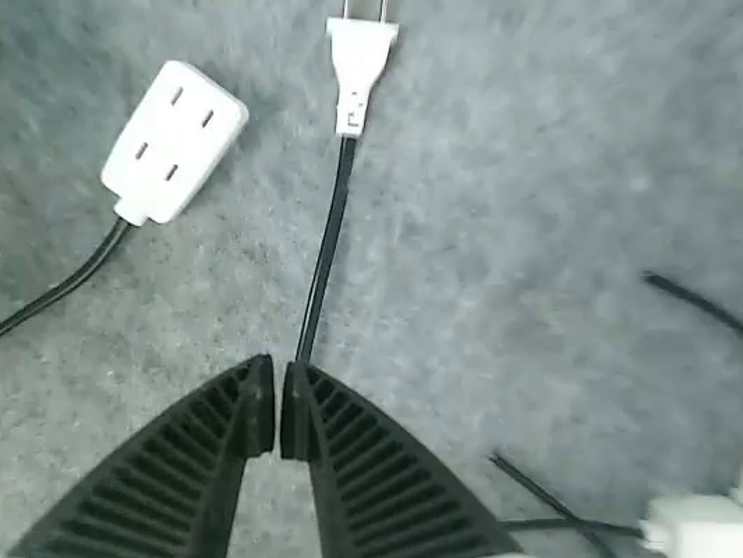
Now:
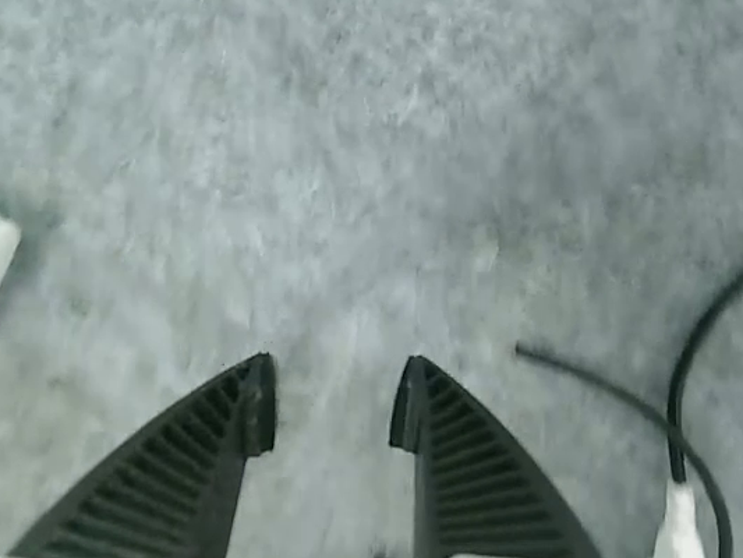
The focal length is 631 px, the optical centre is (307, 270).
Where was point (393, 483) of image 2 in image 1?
[522, 387]
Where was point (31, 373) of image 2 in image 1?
[229, 242]
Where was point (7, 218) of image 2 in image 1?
[240, 100]
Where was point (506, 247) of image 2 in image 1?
[656, 185]
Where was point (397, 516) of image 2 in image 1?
[520, 418]
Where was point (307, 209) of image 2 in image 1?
[492, 129]
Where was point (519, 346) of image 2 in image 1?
[652, 276]
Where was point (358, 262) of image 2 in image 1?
[527, 182]
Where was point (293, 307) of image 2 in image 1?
[463, 215]
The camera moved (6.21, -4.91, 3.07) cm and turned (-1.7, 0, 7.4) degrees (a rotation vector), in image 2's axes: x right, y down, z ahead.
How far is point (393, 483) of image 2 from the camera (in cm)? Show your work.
In image 1: (522, 387)
Lens distortion: small
Corrected for the turn = (522, 387) rotated by (1.7, 0, -7.4) degrees = (533, 339)
Parallax in y = 339 − 483 = -144 px
Pixels from centre = 339 − 270 = 69 px
Depth = (focal length × move down − pixels from centre × move ahead) ÷ parallax = (631 × (-4.91) − 69 × 3.07) ÷ (-144) = (-3098.21 − 211.83) ÷ (-144) = -3310.04 ÷ (-144) = 23.0 cm
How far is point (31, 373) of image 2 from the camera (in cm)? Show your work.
In image 1: (229, 242)
Lens distortion: small
Corrected for the turn = (229, 242) rotated by (1.7, 0, -7.4) degrees = (225, 234)
Parallax in x = 225 − 31 = 194 px
Pixels from centre = 225 − 307 = -82 px
Depth = (focal length × move right − pixels from centre × move ahead) ÷ parallax = (631 × 6.21 − (-82) × 3.07) ÷ 194 = (3918.51 − (-251.74)) ÷ 194 = 4170.25 ÷ 194 = 21.5 cm
